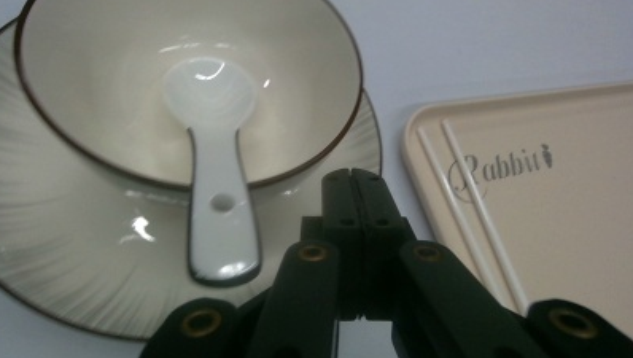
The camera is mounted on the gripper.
**Question:** Which one's further back, the saucer @ <50, 249> or the spot at <485, 242>? Reply in plain English.
**Answer:** Looking at the saucer @ <50, 249> and the spot at <485, 242>, the one further back is the spot at <485, 242>.

**Question:** Checking: how far is the spot at <485, 242> from the saucer @ <50, 249>? Roughly is fine. Reply in plain English.
**Answer:** In the real scene, the spot at <485, 242> and the saucer @ <50, 249> are separated by 22 cm, point to point.

**Question:** Any idea how far the spot at <497, 132> is from the spot at <323, 15>? Roughly is fine. Reply in plain English.
**Answer:** The actual distance between the spot at <497, 132> and the spot at <323, 15> is close to 17 cm.

**Question:** closer to camera: the spot at <582, 159> or the spot at <323, 15>? Reply in plain English.
**Answer:** Of the two, the spot at <582, 159> and the spot at <323, 15>, the one nearest the camera is the spot at <323, 15>.

**Question:** Is the spot at <156, 172> nearer to the camera than the spot at <91, 322>, or the other way round? Reply in plain English.
**Answer:** Of the two, the spot at <91, 322> and the spot at <156, 172>, the one nearest the camera is the spot at <91, 322>.

**Question:** Can you tell how far the spot at <497, 132> is from the camera? Roughly is fine. Reply in plain English.
**Answer:** Relative to the camera, the spot at <497, 132> sits at a depth of 25 cm.

**Question:** distance camera the spot at <382, 229>
Roughly is fine. Reply in plain English.
**Answer:** The spot at <382, 229> is at a depth of 8 cm.

